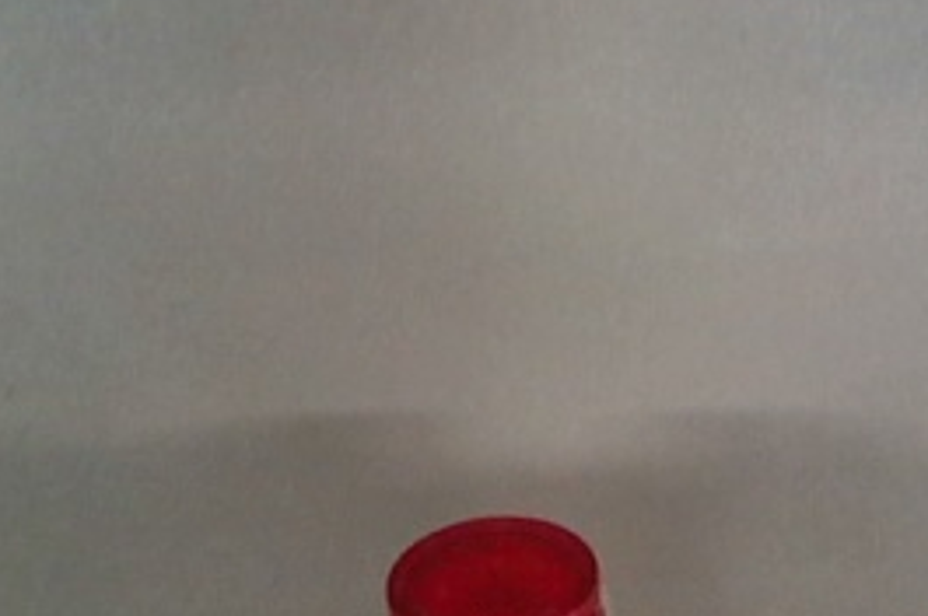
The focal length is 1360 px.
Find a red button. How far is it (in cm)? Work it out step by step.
Location: (492, 600)
Opposite edges: (390, 612), (604, 612)
Size in pixels = 604 - 390 = 214 px
Physical size ≈ 2.2 cm
Depth = focal length * physical size / size in pixels = 1360 * 2.2 / 214 = 14.0 cm
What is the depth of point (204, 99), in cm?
18.6
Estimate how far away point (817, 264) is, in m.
0.195
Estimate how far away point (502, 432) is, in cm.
19.7
